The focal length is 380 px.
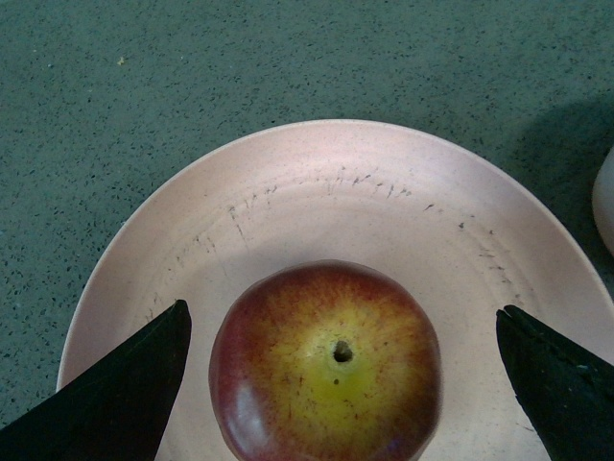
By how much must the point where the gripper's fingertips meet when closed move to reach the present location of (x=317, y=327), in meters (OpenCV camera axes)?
(-0.006, 0.004, 0.004)

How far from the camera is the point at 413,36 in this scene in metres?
0.261

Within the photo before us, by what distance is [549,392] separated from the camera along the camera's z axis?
0.082m

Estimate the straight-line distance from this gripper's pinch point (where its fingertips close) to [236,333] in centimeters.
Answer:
3.2

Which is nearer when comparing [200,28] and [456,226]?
[456,226]

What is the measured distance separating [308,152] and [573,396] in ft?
0.519

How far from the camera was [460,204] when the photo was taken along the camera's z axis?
0.190 metres

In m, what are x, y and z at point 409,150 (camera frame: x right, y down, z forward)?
(0.052, -0.043, 0.193)

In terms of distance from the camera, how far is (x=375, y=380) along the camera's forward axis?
0.333ft

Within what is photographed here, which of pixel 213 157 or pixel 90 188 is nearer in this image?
pixel 213 157

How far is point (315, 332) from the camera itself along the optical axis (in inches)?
4.12

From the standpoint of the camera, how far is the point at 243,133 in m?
0.236

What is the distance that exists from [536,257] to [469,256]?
0.028 meters

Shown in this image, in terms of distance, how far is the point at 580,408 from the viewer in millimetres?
74

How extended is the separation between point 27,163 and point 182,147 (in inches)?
3.97

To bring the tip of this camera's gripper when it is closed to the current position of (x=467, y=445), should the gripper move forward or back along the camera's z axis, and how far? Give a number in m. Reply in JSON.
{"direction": "forward", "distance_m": 0.052}

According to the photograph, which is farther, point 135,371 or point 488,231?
point 488,231

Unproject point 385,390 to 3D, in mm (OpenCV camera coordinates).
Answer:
(21, 41, 101)

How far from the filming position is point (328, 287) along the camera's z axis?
11.2cm

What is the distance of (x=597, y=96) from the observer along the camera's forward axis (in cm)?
22.7

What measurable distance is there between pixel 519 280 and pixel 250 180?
0.141 meters

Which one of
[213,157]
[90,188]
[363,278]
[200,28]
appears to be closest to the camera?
[363,278]

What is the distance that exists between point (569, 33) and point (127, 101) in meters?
0.297

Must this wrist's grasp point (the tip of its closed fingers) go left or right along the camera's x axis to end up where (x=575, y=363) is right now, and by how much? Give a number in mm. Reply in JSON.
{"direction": "right", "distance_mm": 44}

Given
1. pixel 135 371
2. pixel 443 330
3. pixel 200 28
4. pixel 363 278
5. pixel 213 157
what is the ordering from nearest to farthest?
1. pixel 135 371
2. pixel 363 278
3. pixel 443 330
4. pixel 213 157
5. pixel 200 28

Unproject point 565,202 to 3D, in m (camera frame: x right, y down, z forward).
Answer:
(0.138, -0.018, 0.201)
